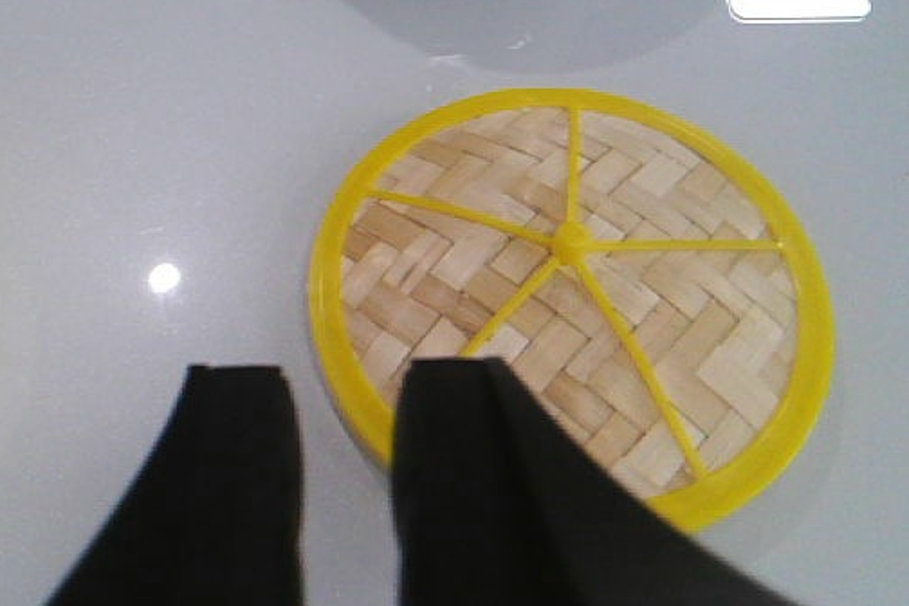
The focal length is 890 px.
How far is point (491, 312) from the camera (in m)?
0.36
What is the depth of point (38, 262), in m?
0.43
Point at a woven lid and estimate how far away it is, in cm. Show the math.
Pixel: (578, 235)
Opposite edges: (319, 238), (832, 352)
Size in the image = √((832 − 319)² + (352 − 238)²) = 526 px
Physical size ≈ 21.8 cm
Depth = focal length × physical size ÷ size in the image = 890 × 21.8 ÷ 526 = 36.9 cm
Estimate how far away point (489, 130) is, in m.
0.43
